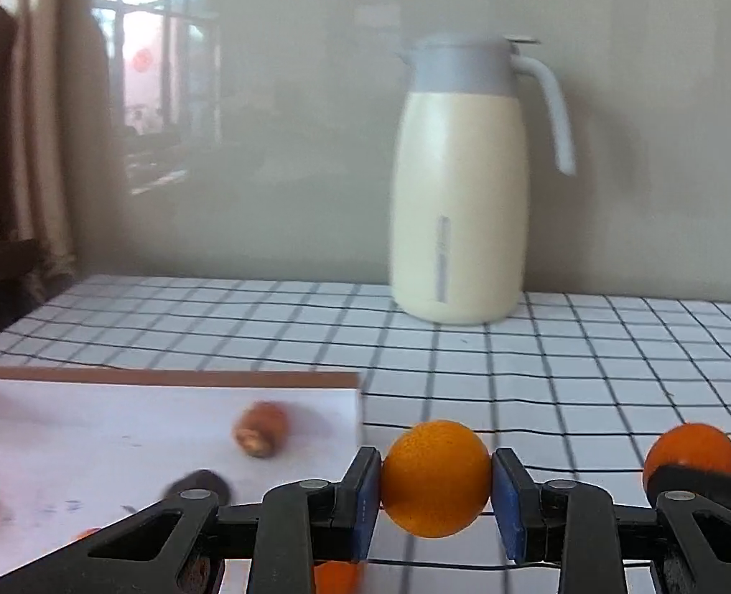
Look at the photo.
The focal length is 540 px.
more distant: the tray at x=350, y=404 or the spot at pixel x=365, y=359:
spot at pixel x=365, y=359
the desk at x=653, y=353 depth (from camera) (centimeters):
43.5
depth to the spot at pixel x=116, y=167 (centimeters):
67.1
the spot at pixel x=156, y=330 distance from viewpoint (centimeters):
50.7
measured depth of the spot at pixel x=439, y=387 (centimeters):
39.9
